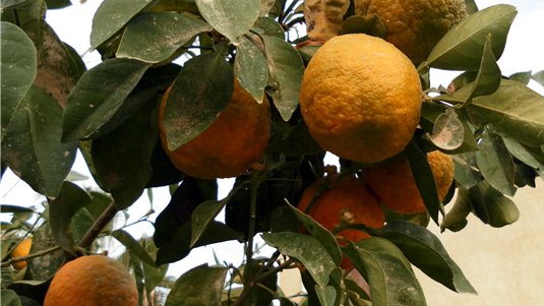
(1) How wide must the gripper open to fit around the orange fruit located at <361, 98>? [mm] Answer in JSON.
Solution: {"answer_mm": 74}
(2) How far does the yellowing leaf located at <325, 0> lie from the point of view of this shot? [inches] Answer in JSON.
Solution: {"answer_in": 28.2}
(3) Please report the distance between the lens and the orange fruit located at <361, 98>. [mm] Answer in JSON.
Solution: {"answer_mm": 635}
